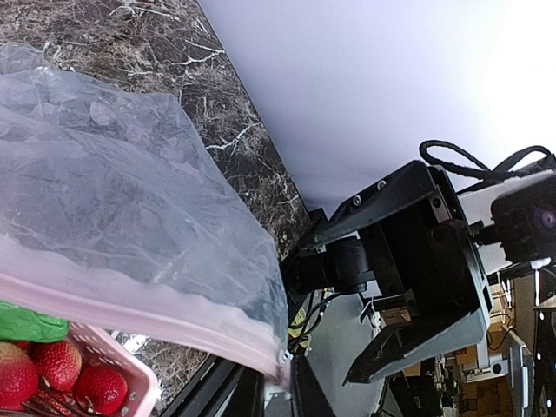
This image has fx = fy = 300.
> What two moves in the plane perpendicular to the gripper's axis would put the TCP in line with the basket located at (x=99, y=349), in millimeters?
The gripper should go 130 millimeters to the left and 82 millimeters down.
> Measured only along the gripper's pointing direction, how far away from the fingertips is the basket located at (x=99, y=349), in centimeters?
5.9 centimeters along the approach axis.
